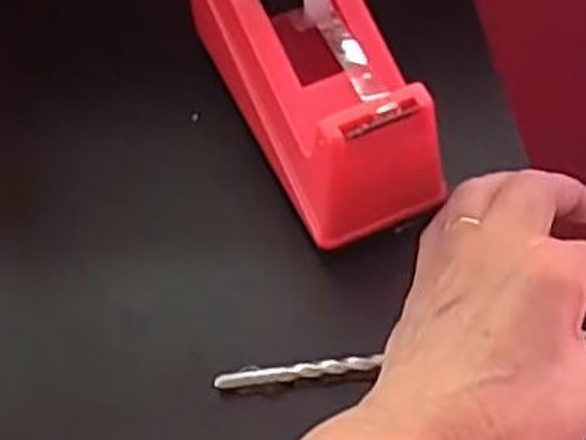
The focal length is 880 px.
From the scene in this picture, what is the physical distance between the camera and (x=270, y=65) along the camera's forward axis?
0.360 meters

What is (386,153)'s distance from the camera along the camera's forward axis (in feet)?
1.086

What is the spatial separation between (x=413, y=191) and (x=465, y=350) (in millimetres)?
85

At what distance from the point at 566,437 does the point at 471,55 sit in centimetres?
22.7

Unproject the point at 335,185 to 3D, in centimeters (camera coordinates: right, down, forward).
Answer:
(1.7, -1.3, 33.9)

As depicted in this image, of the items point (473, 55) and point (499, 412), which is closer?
point (499, 412)

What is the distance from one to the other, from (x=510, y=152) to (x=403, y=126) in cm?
10.8

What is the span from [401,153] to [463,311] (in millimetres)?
70

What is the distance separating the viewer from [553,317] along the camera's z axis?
0.286 meters

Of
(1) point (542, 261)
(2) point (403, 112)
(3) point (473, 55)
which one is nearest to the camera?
(1) point (542, 261)

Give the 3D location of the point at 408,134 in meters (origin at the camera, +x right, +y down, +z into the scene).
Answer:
(0.043, -0.032, 0.331)

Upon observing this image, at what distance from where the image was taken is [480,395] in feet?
0.886

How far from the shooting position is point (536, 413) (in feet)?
0.895

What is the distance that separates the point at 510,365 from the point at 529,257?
0.135ft

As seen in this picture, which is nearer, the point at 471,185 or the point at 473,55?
the point at 471,185

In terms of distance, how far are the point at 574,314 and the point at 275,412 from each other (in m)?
0.117

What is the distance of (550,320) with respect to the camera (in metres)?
0.286

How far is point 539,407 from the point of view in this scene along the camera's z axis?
27.4 cm

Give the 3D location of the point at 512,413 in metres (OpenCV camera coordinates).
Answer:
(0.069, 0.061, 0.270)

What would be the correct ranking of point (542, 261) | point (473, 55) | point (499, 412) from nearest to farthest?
point (499, 412) → point (542, 261) → point (473, 55)

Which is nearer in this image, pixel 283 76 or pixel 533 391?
pixel 533 391

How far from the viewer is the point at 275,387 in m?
0.335

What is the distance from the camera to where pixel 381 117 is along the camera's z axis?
0.325 metres
